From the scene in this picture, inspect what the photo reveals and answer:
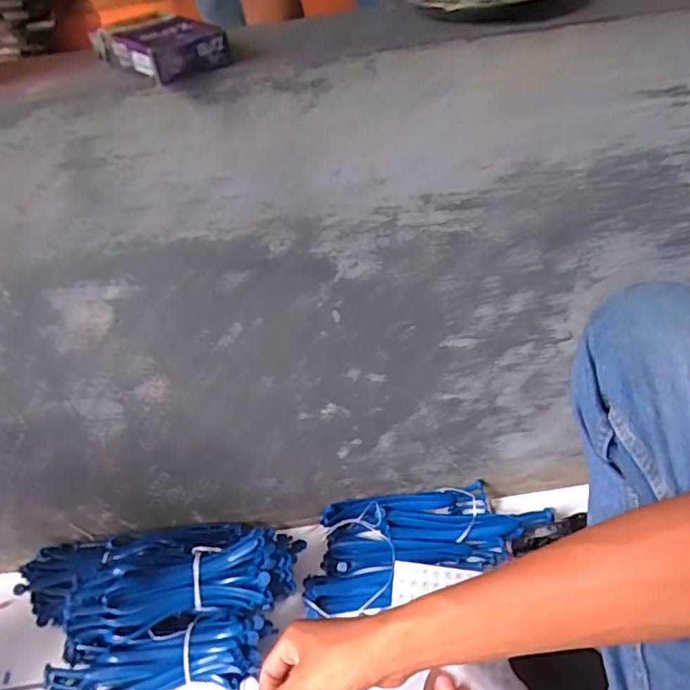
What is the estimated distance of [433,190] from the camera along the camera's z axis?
41.3 centimetres

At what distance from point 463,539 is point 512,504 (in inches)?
3.73

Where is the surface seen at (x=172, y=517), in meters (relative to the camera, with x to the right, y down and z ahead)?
(-0.204, 0.204, 0.650)

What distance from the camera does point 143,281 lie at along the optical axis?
0.436 metres

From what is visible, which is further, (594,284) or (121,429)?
(121,429)

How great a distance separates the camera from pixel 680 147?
41.6 centimetres

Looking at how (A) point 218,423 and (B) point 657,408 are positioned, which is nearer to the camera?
(B) point 657,408

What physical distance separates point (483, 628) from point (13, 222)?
16.70 inches

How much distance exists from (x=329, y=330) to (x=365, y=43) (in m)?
0.227

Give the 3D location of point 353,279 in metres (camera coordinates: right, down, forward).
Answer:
(0.007, -0.054, 0.458)

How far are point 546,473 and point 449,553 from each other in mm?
159

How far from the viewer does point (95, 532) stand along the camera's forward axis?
2.120 ft

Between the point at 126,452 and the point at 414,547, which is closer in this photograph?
the point at 126,452

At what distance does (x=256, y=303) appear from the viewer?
18.21 inches

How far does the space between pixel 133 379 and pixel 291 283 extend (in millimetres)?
177

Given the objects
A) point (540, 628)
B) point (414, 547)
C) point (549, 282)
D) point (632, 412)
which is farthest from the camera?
point (414, 547)

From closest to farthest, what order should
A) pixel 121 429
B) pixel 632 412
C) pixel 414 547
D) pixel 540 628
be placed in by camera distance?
pixel 540 628 < pixel 632 412 < pixel 121 429 < pixel 414 547

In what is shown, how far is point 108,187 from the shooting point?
383 millimetres

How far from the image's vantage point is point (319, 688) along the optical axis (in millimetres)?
391

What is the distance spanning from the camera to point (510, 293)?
490 millimetres

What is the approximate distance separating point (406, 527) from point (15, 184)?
0.509 meters

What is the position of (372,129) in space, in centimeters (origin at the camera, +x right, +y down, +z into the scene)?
(1.8, -14.6, 37.8)

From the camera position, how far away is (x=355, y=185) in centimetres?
40.5
